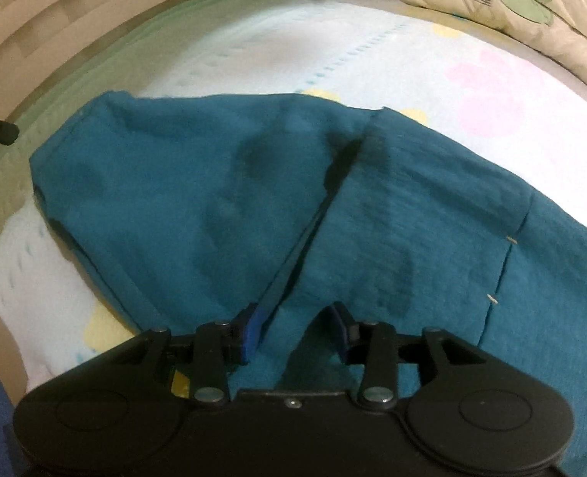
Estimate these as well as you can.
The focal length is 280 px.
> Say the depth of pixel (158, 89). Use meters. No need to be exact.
0.27 meters
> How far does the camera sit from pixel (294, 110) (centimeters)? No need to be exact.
20 centimeters
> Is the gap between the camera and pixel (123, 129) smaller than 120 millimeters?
no
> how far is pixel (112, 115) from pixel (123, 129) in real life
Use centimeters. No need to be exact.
3 centimeters
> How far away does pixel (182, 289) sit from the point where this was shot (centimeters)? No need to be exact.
14 centimeters
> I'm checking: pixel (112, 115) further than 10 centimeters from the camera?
yes
